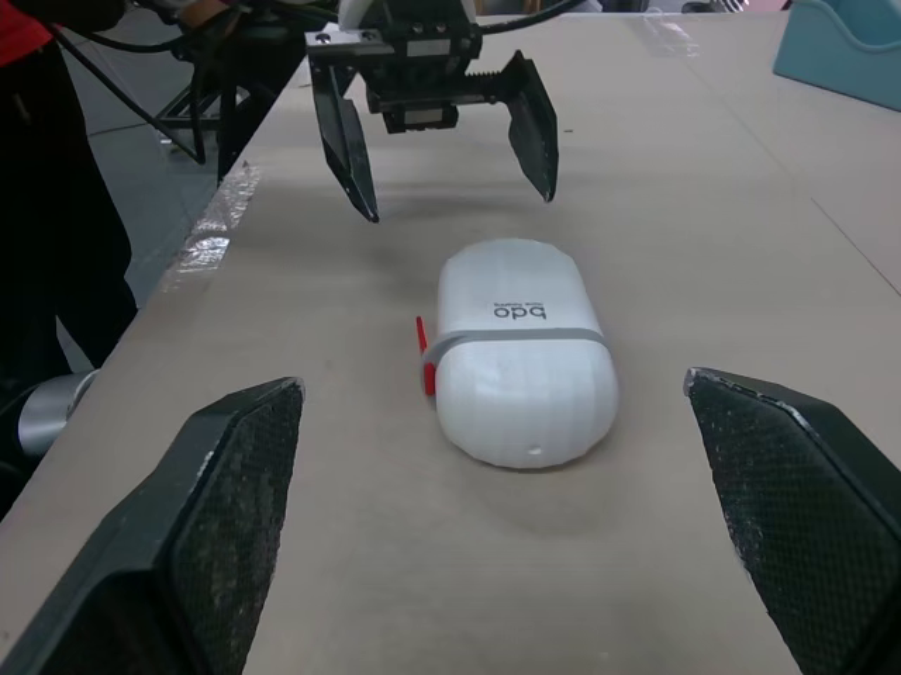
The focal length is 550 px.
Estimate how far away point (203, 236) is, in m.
0.32
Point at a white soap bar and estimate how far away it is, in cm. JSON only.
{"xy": [527, 393], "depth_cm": 17.5}
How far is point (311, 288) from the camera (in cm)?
28.0
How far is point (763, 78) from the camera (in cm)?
51.9
